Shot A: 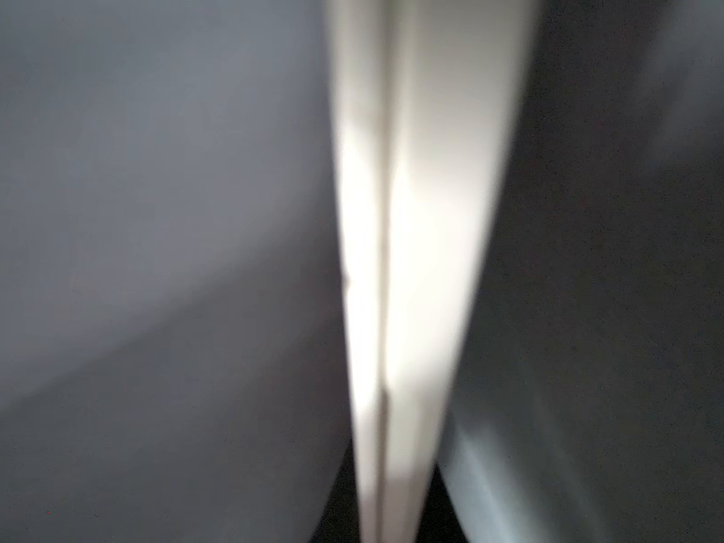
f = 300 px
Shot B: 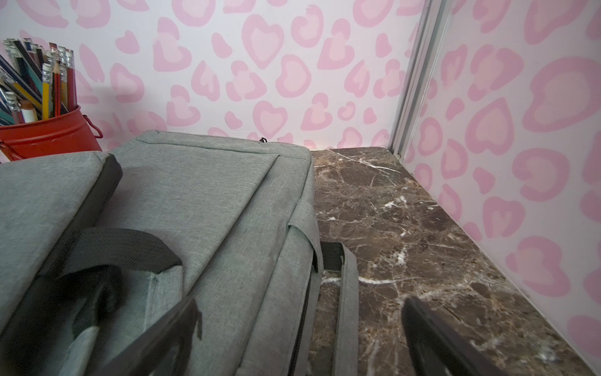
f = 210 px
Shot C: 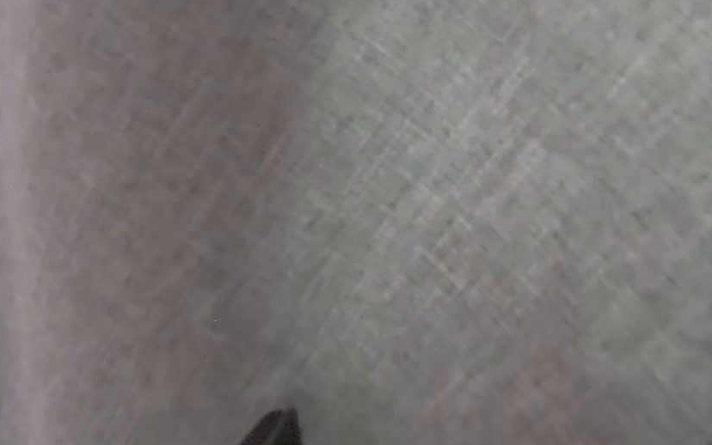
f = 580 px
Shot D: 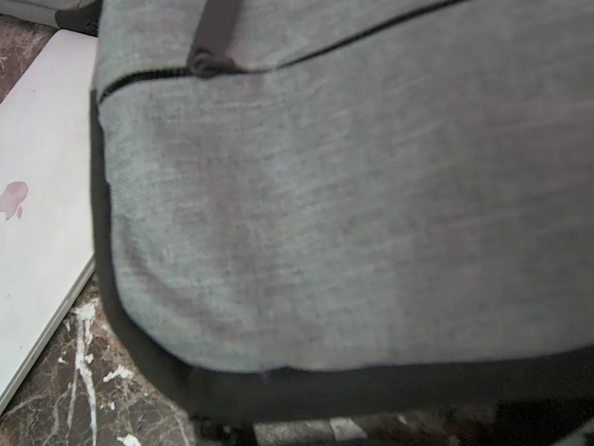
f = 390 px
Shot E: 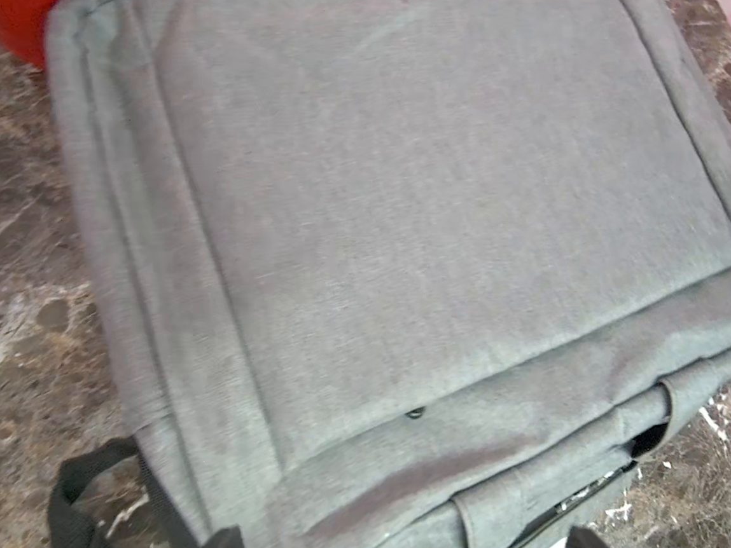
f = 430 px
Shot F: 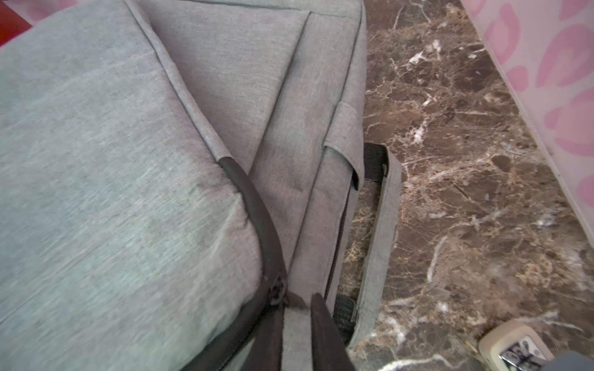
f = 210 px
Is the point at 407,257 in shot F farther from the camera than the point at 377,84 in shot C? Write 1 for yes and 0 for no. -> 1
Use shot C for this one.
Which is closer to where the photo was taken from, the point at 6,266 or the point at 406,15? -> The point at 406,15.
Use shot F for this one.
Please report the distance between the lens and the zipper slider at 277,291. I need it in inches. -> Roughly 3.3 in.
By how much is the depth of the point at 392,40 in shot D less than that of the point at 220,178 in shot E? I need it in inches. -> 4.6 in.
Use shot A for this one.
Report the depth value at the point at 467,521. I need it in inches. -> Roughly 5.7 in.
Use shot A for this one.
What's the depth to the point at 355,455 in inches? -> Roughly 3.1 in.
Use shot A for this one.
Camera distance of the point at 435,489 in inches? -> Roughly 2.7 in.
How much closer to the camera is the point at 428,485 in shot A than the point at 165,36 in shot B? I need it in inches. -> 11.6 in.
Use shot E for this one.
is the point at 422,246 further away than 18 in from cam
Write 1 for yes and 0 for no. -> 0
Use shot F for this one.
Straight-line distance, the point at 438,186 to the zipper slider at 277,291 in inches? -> Roughly 7.6 in.
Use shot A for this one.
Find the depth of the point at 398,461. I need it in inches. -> Roughly 3.1 in.
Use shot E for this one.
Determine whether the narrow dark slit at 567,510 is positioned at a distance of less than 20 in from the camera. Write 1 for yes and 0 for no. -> 1
